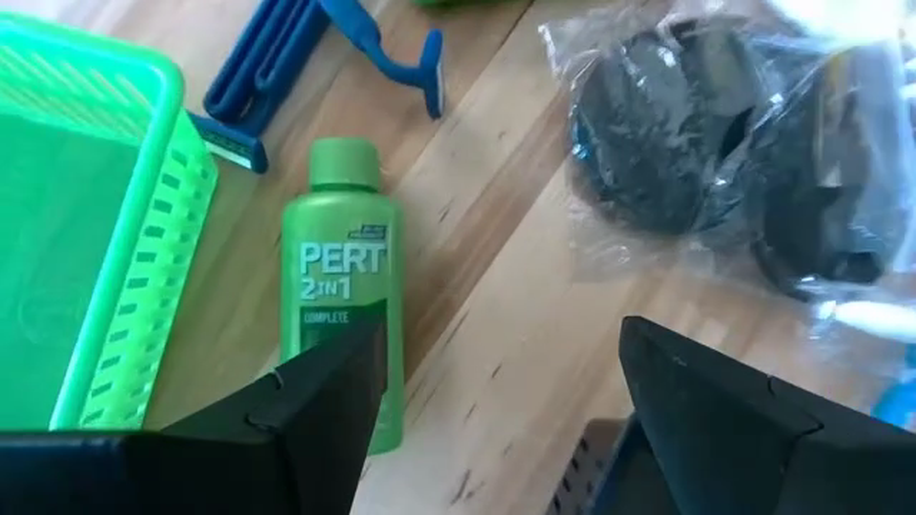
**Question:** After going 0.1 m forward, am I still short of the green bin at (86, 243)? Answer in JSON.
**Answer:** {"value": false}

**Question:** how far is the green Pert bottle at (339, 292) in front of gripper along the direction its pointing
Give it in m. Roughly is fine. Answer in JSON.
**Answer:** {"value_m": 0.03}

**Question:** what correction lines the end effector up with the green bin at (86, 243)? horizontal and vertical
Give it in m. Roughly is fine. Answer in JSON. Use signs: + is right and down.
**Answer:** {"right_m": -0.14, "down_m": -0.01}

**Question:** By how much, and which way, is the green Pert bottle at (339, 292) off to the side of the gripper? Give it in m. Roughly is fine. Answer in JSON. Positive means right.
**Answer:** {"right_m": -0.05}

